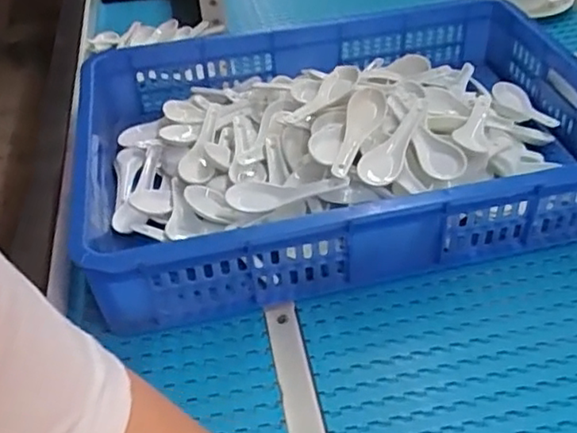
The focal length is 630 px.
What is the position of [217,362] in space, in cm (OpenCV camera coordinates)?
(-6.5, 13.4, 57.9)

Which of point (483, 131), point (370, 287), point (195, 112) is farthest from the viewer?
point (195, 112)

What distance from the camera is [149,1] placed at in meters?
1.192

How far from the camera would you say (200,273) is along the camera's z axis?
587mm

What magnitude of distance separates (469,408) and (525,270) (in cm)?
17.6

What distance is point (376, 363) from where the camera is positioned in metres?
0.566

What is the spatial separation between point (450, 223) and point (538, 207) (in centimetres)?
9.3

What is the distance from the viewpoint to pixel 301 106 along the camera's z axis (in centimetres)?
72.1

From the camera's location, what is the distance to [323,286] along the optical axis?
63.2cm

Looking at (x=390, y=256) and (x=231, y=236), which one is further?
(x=390, y=256)

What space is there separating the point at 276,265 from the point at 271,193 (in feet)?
0.274

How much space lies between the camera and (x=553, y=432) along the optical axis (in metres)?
0.502

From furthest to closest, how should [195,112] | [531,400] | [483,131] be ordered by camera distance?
[195,112]
[483,131]
[531,400]

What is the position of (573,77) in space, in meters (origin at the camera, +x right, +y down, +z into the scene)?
(0.339, -0.166, 0.740)

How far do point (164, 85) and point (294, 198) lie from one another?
1.146ft

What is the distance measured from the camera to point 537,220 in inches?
25.42

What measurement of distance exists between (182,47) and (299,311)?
0.410 meters

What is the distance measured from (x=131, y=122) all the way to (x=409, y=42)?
40.1 cm

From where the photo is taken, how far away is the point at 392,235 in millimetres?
624

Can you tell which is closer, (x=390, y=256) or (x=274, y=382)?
(x=274, y=382)

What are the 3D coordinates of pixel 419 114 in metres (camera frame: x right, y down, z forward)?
(0.141, -0.109, 0.674)

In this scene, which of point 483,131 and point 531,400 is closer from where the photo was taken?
point 531,400

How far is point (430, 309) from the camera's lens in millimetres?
607
